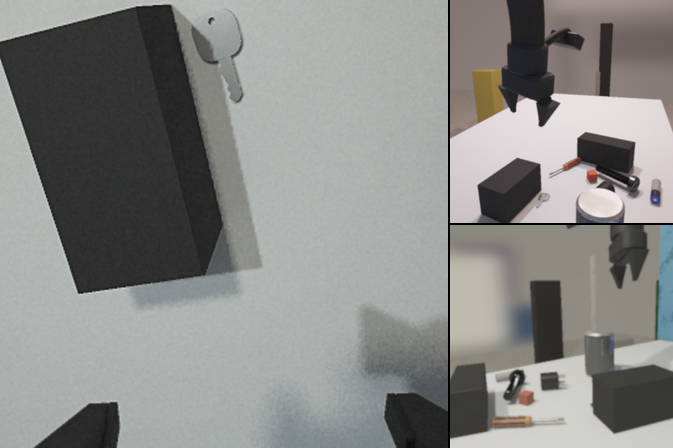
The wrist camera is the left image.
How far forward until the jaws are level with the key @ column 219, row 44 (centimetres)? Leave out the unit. 22.0
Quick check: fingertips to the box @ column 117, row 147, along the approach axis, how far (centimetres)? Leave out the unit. 15.7
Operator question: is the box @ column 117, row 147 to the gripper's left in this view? Yes.
